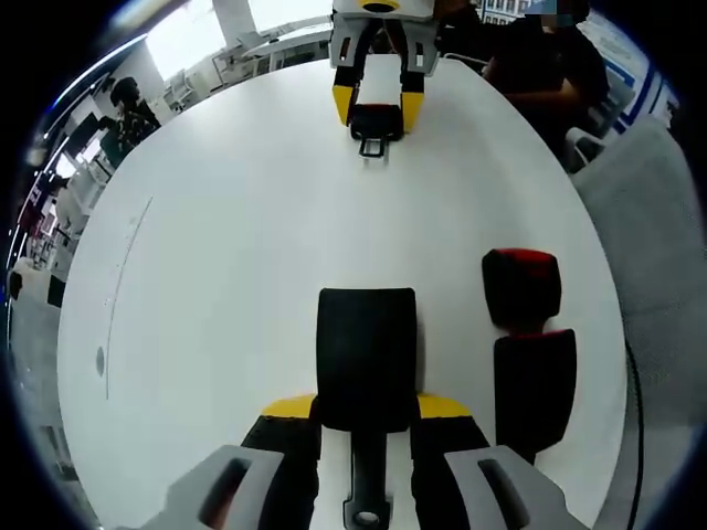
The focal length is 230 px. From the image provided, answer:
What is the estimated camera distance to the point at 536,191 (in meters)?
0.170

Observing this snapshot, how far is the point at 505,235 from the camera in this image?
0.155m

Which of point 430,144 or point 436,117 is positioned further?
point 436,117

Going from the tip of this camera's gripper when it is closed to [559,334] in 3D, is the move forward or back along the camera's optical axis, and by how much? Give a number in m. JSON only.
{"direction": "back", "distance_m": 0.019}

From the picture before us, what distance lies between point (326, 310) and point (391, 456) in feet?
0.313

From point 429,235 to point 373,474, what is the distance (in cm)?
15.4

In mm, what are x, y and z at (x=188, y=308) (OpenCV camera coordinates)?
(-147, 22, 154)

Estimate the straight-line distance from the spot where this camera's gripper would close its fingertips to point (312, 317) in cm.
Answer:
5.9

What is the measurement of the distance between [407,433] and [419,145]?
23.8 centimetres

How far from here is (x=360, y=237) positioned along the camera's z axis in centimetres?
16.2

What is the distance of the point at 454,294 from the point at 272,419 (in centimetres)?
12.4

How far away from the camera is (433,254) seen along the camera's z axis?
15.3 cm

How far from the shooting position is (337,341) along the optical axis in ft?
0.345

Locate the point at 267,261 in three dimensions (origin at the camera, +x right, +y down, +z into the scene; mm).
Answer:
(-71, -16, 162)

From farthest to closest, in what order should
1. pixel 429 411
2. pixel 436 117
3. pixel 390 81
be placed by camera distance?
1. pixel 390 81
2. pixel 436 117
3. pixel 429 411

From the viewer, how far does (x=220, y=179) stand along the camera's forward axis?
0.681 ft

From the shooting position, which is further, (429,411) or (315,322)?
(315,322)

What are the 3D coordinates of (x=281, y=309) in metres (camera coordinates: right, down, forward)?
(-0.055, 0.018, 0.148)

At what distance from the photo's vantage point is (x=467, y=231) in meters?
0.158

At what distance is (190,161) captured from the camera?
24.0cm

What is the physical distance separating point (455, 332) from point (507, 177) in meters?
0.160

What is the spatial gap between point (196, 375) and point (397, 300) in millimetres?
159

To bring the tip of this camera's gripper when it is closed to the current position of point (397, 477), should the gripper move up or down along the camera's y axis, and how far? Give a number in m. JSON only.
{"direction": "down", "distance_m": 0.059}

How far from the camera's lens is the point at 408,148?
0.195 metres

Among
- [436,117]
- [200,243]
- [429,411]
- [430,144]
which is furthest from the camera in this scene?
[436,117]

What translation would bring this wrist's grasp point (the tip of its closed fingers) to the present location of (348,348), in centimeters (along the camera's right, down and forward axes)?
(-1.1, -2.8, -1.2)
